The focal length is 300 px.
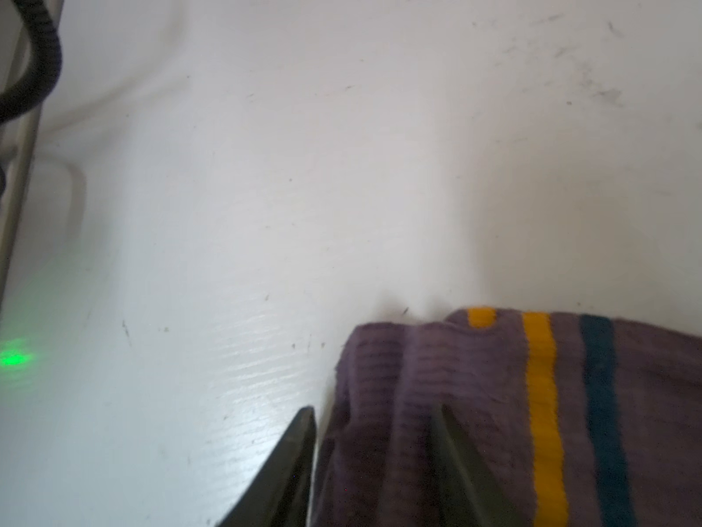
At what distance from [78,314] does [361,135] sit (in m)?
0.145

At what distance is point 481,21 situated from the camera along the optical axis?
15.8 centimetres

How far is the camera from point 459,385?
0.093 metres

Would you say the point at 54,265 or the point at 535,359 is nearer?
the point at 535,359

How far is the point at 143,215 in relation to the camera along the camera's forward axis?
0.148m

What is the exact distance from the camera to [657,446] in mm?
83

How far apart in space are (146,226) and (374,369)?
0.405ft

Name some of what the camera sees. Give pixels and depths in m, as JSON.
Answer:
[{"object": "purple sock", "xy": [465, 373], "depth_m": 0.093}]

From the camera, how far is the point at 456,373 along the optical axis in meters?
0.094

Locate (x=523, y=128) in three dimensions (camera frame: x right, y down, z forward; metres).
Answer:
(0.082, -0.060, 0.133)

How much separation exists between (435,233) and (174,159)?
5.30 inches

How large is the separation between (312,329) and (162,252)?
0.079m

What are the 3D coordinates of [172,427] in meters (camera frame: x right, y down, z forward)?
(-0.066, 0.056, 0.116)

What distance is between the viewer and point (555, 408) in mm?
90

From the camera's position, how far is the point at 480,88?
0.144 m

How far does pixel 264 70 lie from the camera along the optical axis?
16.7 centimetres

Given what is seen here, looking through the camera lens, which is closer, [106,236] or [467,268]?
[467,268]

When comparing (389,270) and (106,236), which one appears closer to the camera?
(389,270)
